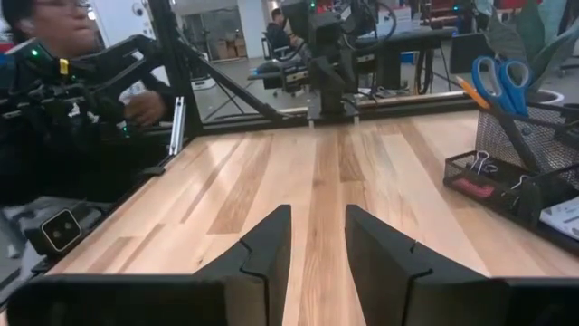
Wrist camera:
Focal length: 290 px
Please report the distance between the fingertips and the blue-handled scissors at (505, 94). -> around 38.9 centimetres
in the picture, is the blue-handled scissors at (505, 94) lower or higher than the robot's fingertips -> higher
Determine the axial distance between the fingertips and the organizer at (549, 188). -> around 17.8 centimetres
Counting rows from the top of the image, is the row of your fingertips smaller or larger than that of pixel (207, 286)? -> smaller
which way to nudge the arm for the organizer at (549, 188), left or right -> right
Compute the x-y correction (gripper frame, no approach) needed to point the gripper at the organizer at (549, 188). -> right by 25.7 centimetres / down by 7.4 centimetres
